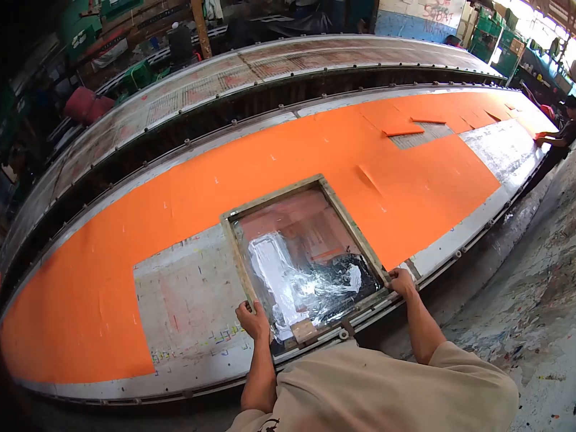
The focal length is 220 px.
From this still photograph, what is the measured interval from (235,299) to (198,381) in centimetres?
34.4

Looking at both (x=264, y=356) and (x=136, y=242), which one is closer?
(x=264, y=356)

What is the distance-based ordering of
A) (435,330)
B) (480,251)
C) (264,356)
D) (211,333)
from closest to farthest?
(435,330), (264,356), (211,333), (480,251)

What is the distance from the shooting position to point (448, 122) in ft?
3.699

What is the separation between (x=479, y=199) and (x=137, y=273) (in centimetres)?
171.2

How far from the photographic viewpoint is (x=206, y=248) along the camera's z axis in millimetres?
830

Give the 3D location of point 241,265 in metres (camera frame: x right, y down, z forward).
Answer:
(-0.162, 0.168, 0.742)

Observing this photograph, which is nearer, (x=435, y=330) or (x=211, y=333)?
(x=435, y=330)

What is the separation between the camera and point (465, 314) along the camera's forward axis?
3.255 ft

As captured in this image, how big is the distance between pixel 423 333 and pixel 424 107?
150.5 centimetres

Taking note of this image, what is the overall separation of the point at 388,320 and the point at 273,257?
1373 mm

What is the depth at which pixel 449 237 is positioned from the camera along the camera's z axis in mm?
761

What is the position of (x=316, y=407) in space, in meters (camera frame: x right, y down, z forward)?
(0.029, 0.267, 0.221)

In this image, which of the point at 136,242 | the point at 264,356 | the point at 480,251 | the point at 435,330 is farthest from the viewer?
the point at 480,251

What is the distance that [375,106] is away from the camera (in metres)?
1.225

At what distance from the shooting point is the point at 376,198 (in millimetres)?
899

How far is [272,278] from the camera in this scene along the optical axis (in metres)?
0.747

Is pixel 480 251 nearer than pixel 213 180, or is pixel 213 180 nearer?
pixel 213 180

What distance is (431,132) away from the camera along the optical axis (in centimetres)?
107.5

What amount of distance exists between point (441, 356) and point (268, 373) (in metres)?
0.405

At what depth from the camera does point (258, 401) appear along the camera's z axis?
0.362m

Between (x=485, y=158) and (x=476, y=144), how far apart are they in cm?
12.8

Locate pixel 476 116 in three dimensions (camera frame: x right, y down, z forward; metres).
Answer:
(1.523, -0.860, 1.186)
